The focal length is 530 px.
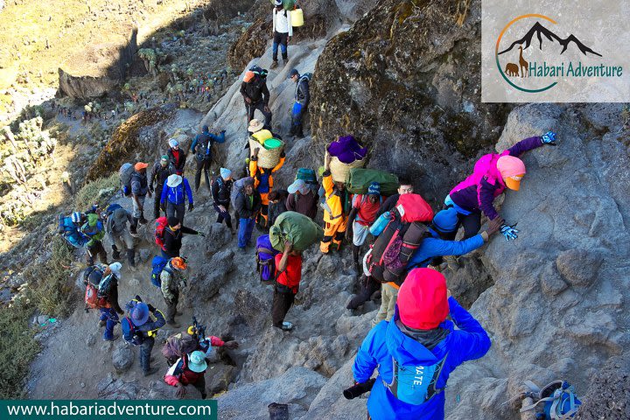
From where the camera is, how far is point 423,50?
9227 millimetres

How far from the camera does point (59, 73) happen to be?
3234cm

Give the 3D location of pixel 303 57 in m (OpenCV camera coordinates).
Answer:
(-0.35, -4.52, 15.59)

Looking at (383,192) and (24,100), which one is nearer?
(383,192)

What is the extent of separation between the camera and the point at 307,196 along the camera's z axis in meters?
10.0

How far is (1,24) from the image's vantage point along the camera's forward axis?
1582 inches

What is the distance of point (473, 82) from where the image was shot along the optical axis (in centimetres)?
865

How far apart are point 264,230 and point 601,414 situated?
942 centimetres

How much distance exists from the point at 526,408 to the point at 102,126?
28806 mm

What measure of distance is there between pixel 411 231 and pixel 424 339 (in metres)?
2.30

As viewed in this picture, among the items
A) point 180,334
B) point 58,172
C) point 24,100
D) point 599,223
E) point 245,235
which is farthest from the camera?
point 24,100

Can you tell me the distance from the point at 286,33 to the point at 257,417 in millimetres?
11442

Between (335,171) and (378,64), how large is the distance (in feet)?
7.48

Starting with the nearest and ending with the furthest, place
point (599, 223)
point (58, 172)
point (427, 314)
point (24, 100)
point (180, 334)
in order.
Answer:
1. point (427, 314)
2. point (599, 223)
3. point (180, 334)
4. point (58, 172)
5. point (24, 100)

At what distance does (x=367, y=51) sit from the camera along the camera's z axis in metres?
10.1

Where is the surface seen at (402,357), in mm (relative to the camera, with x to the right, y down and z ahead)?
(649, 1088, 3891)

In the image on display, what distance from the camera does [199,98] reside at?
25.2 m

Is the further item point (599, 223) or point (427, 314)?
point (599, 223)

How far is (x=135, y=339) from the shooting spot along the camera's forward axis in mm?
9781

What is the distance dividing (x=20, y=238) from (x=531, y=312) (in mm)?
21853

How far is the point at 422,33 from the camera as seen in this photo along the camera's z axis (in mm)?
9211

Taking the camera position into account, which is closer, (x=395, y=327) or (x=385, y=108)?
(x=395, y=327)

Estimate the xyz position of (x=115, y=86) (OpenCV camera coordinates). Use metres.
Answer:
(-12.06, -7.47, 31.80)
